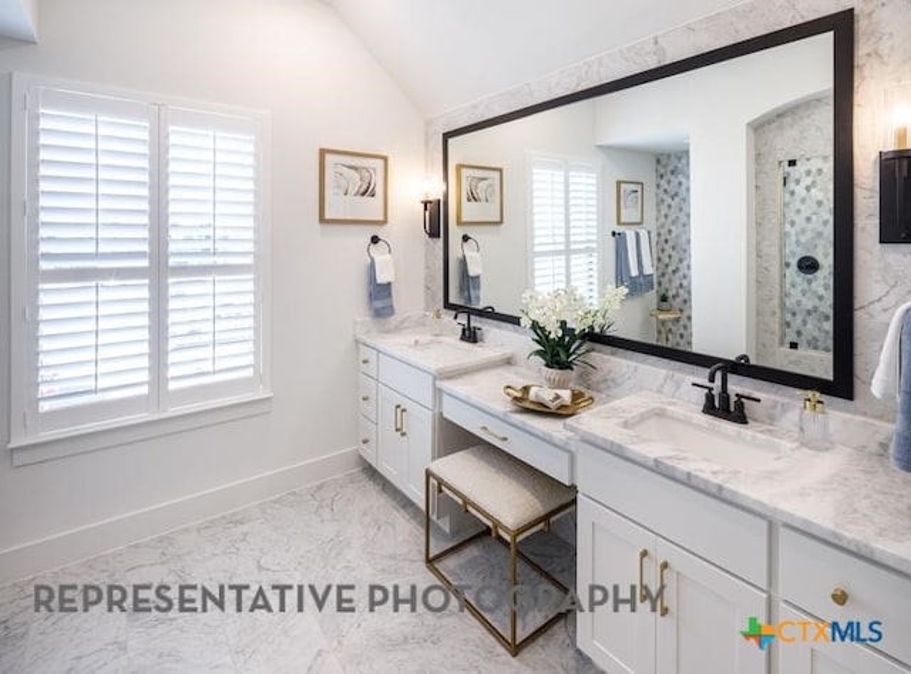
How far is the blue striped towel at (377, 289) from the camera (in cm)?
310.7
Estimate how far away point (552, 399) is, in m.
1.93
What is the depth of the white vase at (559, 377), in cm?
212.3
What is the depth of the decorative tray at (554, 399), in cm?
197.1
